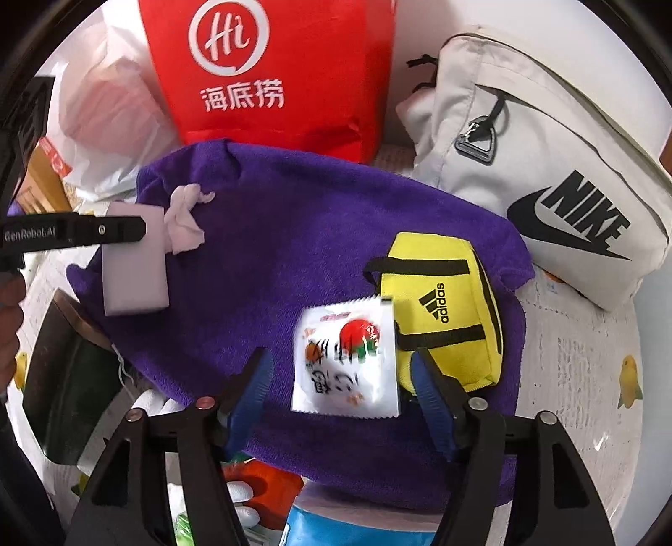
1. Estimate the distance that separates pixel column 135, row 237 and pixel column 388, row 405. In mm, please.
It's about 190 millimetres.
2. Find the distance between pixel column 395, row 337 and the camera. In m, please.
Close to 0.121 metres.
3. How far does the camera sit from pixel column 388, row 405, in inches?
Maybe 4.4 inches.
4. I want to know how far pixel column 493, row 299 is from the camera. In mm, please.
It's 142 millimetres away.
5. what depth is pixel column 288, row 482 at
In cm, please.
Pixel column 288, row 482 sits about 11.9 centimetres away.
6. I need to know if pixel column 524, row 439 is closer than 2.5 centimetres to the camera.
No
